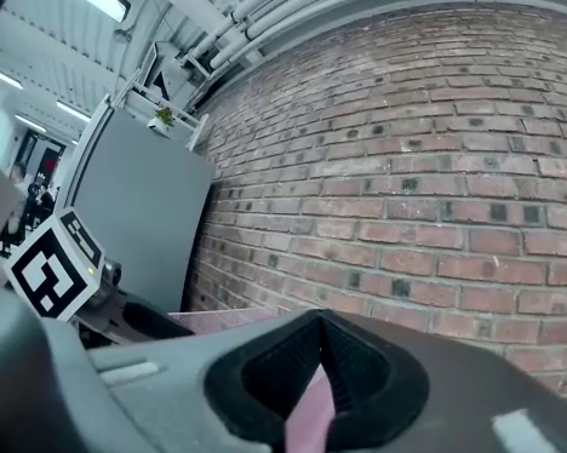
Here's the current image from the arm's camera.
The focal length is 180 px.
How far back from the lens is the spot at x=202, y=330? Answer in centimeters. 34 centimeters
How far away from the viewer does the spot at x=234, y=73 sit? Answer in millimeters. 1502 millimeters
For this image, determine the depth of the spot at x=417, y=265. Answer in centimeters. 31 centimeters
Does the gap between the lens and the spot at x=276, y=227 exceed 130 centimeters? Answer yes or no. No
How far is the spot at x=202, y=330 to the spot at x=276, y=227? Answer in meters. 0.35 meters
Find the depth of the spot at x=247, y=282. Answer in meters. 0.61 meters
